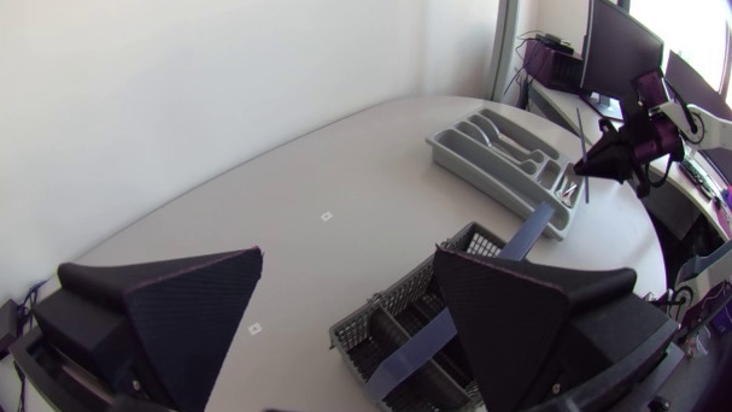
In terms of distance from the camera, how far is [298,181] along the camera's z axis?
22.01 inches

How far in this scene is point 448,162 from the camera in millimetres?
561

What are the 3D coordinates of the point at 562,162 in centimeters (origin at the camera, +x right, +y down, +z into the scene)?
(49.2, -9.7, 54.7)

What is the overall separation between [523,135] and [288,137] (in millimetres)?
630

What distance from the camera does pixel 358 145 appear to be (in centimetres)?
65.3

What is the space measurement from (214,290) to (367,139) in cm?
63.3

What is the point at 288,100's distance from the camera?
0.610m

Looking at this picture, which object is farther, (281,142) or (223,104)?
(281,142)

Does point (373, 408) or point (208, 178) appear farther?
point (208, 178)

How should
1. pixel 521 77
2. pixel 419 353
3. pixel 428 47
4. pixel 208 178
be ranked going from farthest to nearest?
pixel 521 77 > pixel 428 47 > pixel 208 178 > pixel 419 353

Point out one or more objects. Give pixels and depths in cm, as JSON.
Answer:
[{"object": "basket", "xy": [388, 331], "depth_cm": 26.3}]

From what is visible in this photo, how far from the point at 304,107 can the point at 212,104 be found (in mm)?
241

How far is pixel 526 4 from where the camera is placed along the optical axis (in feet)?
3.857

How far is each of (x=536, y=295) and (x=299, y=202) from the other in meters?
0.491

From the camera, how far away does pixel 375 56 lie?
705 mm

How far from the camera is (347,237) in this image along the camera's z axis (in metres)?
0.460

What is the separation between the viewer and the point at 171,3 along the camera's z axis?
0.965 feet

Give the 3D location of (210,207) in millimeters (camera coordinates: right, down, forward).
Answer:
(-322, 9, 503)
